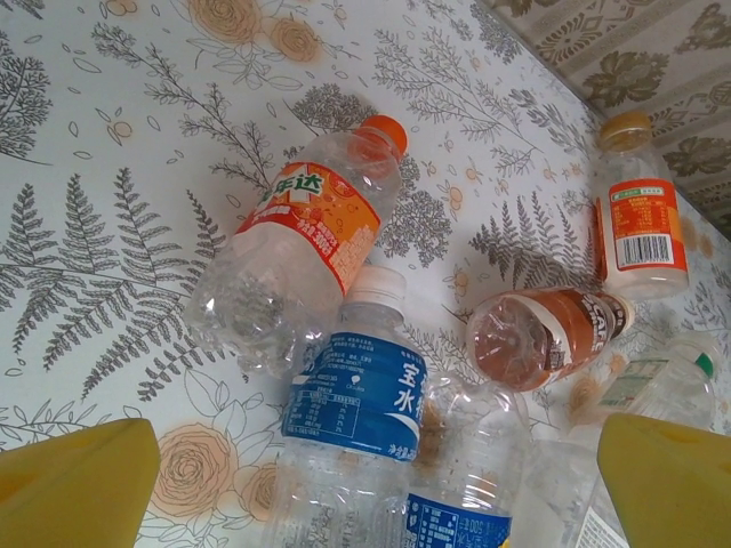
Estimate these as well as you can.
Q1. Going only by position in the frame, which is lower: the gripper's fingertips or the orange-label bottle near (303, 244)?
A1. the gripper's fingertips

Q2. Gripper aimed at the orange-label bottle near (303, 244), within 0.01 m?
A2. no

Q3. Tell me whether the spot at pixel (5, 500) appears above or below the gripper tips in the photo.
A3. below

